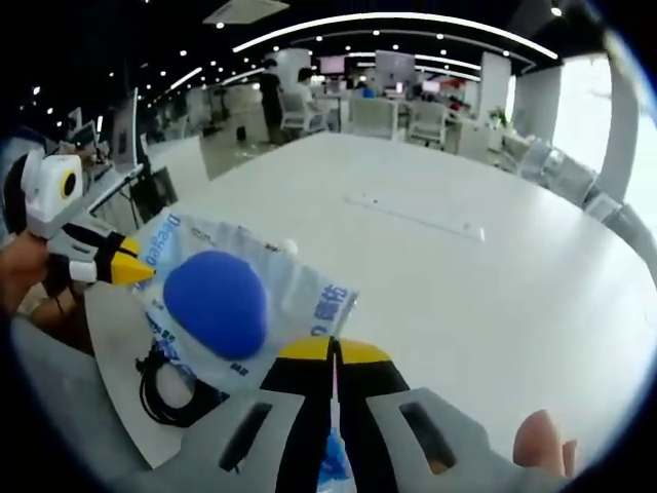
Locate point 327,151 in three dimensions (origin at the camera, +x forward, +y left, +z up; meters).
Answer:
(0.762, 0.019, 0.337)

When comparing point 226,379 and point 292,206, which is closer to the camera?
point 226,379

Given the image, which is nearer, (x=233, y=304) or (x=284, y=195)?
(x=233, y=304)

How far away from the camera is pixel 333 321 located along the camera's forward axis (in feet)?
0.451

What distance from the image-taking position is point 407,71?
2270 mm

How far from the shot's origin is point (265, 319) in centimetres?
14.2

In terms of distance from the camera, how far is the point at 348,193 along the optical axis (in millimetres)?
487

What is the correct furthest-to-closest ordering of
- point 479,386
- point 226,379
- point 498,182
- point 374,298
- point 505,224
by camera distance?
point 498,182 > point 505,224 > point 374,298 > point 479,386 > point 226,379

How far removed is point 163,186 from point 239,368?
2.064 m

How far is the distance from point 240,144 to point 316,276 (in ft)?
15.926

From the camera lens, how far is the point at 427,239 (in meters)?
0.354

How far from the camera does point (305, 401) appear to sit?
0.057 m

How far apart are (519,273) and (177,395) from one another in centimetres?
53.6

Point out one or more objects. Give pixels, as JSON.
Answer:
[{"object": "black cable", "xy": [164, 395]}]

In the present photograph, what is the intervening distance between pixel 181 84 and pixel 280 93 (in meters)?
3.253

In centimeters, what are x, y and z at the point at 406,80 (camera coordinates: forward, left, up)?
(237.8, -104.8, 232.9)

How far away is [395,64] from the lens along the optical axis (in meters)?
2.192

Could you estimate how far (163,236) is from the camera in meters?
0.174
